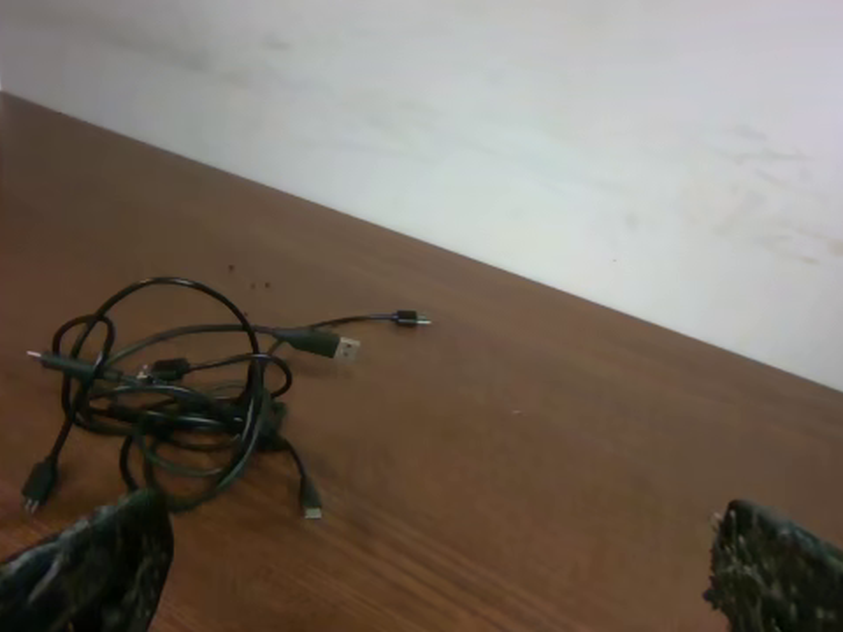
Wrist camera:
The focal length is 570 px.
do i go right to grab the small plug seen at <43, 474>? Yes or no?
no
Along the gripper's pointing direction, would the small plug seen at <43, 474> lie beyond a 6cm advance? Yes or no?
yes
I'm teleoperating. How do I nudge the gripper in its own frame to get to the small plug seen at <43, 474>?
20.7cm left / 12.1cm down / 15.3cm forward
